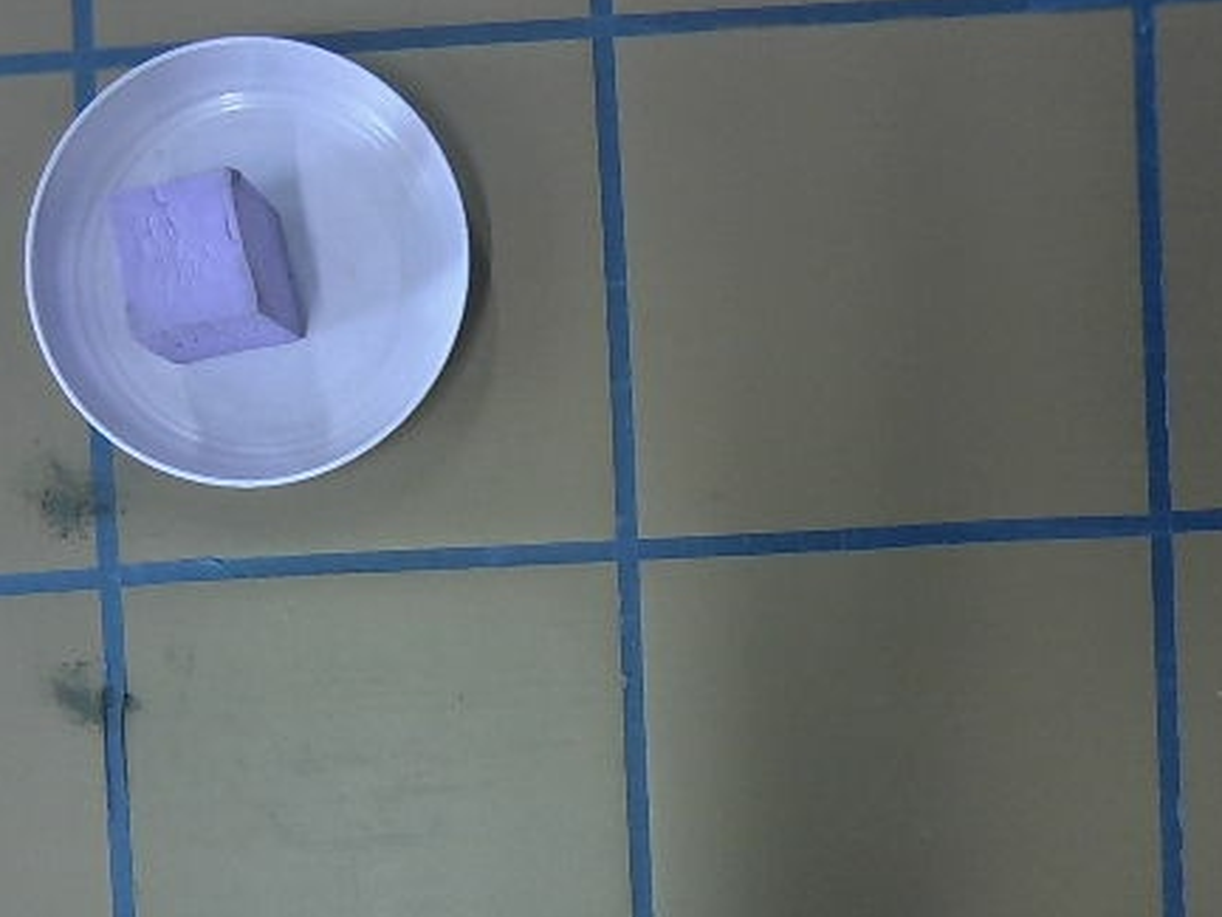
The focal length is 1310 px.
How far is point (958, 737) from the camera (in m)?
0.59
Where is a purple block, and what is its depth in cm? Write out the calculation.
Pixel: (201, 249)
Endpoints: (187, 175), (223, 355)
Size in pixels = sqrt((223 - 187)**2 + (355 - 175)**2) = 184 px
Real size ~ 7.7 cm
Depth = focal length * real size / size in pixels = 1310 * 7.7 / 184 = 54.8 cm
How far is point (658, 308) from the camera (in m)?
0.60
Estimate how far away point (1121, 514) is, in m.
0.59
